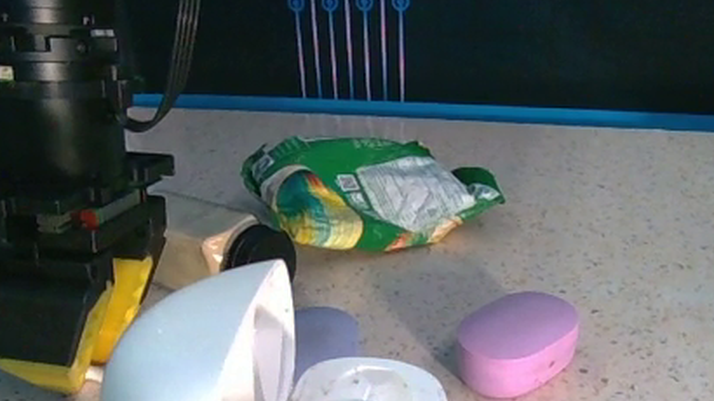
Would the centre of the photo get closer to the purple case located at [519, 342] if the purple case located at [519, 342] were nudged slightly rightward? no
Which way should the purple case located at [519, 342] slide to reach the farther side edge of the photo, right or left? left
